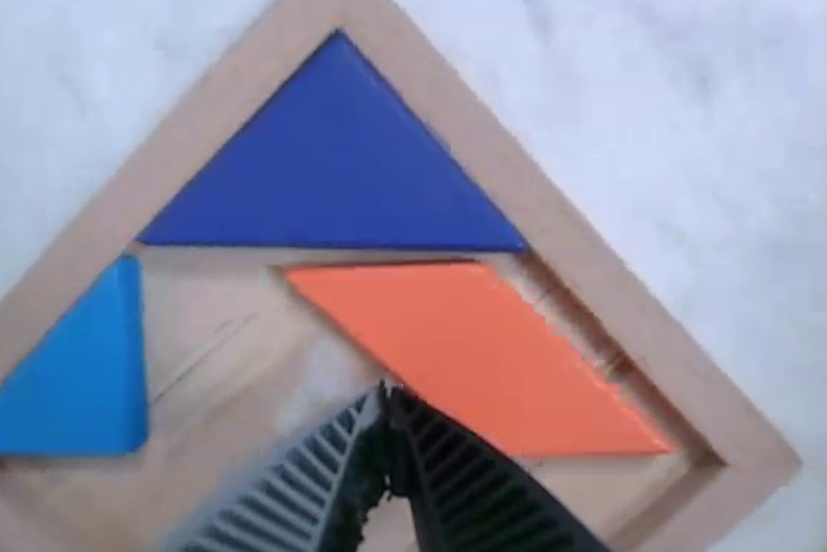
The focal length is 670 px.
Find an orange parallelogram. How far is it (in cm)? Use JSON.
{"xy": [473, 354], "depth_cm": 11.6}
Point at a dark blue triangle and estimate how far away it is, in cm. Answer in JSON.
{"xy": [332, 156], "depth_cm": 10.9}
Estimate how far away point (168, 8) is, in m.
0.115
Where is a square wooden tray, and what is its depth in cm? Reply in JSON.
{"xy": [623, 320], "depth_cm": 11.3}
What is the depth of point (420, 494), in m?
0.103
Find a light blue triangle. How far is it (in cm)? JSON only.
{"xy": [76, 377], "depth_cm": 11.7}
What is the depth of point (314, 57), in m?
0.107
